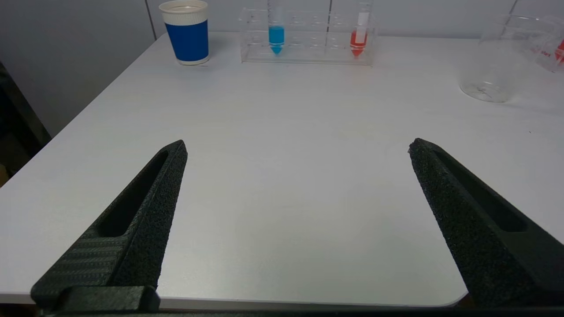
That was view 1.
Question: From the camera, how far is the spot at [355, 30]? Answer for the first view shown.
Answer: ~50.5 cm

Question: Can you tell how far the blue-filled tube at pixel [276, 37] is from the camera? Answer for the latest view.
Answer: ~50.0 cm

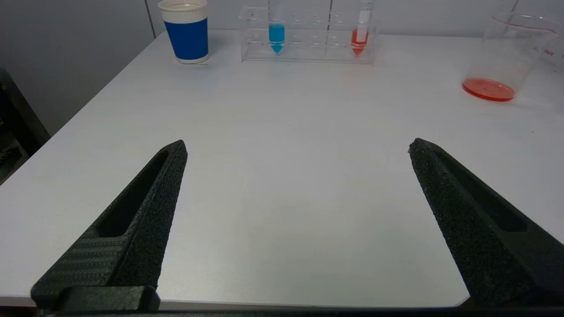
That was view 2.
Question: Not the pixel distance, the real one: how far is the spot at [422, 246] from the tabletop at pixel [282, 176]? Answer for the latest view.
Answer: ~14.3 cm

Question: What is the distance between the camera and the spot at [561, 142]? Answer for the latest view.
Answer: ~34.8 cm

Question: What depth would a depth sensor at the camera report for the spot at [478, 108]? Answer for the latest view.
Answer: ~40.6 cm

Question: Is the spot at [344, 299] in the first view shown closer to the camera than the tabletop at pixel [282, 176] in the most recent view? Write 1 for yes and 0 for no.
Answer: 1

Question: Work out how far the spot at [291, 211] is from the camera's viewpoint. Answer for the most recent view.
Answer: ~26.4 cm

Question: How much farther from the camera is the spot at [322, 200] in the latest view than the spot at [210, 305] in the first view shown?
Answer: 6.5 cm

